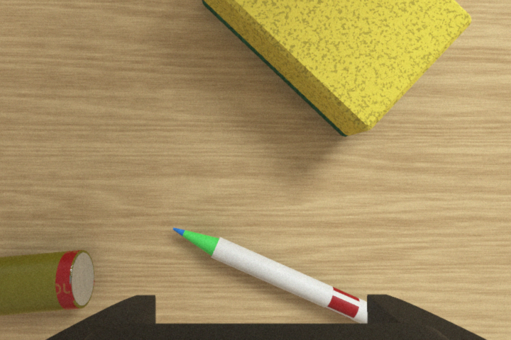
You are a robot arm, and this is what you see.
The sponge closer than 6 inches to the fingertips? yes
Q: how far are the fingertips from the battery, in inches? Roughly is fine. 4 inches
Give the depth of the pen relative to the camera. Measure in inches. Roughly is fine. 7 inches
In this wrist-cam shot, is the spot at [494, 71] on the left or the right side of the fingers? right
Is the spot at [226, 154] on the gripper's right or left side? left
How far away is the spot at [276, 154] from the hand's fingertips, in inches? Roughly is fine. 3 inches
